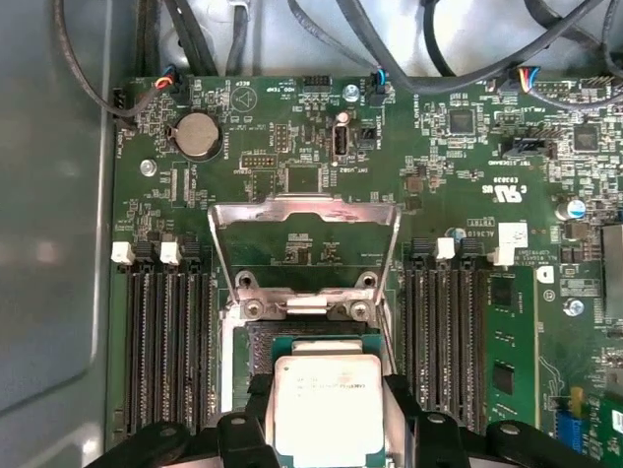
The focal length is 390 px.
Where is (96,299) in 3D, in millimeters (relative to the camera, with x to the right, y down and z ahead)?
(-94, 29, 169)

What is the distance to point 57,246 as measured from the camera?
0.145 m

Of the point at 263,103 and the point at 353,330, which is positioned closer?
the point at 353,330

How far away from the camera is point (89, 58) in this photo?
16.4cm

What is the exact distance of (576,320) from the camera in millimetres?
175

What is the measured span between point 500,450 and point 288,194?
12.4cm

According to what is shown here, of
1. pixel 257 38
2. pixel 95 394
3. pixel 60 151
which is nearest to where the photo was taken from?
pixel 60 151

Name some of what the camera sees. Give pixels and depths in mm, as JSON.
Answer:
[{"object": "cpu cover", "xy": [305, 204], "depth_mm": 179}, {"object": "memory slot banks", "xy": [161, 344], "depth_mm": 173}, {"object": "motherboard", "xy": [468, 194], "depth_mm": 180}]

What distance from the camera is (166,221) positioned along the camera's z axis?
0.587 feet

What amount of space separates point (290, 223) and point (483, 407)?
116 mm

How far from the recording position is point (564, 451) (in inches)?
3.80

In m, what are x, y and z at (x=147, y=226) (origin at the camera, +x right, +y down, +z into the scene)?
(-0.076, -0.004, 0.179)

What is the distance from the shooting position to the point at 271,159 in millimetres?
181

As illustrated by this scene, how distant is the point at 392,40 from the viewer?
19.9 centimetres

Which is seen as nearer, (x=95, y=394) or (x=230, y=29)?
(x=95, y=394)

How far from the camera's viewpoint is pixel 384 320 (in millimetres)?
174

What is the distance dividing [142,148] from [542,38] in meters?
0.186

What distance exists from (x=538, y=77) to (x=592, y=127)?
3.4cm
